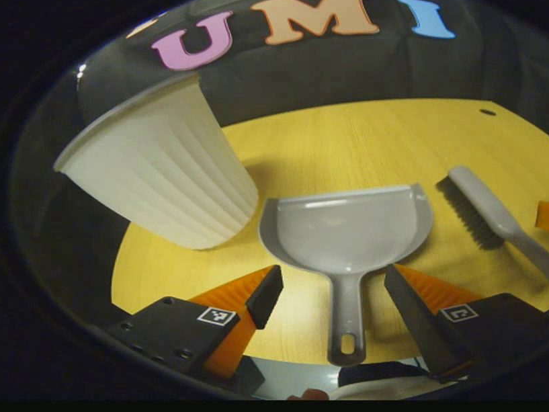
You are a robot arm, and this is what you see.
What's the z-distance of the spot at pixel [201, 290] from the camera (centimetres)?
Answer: 21.9 cm
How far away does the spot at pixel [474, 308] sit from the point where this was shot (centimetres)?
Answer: 4.7 cm
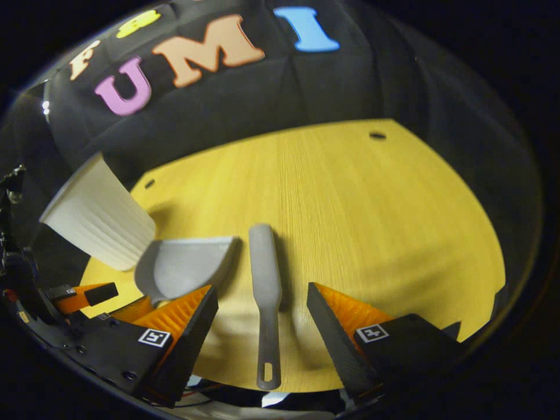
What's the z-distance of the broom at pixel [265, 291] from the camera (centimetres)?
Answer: 17.6 cm
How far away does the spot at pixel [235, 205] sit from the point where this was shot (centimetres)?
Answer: 36.2 cm
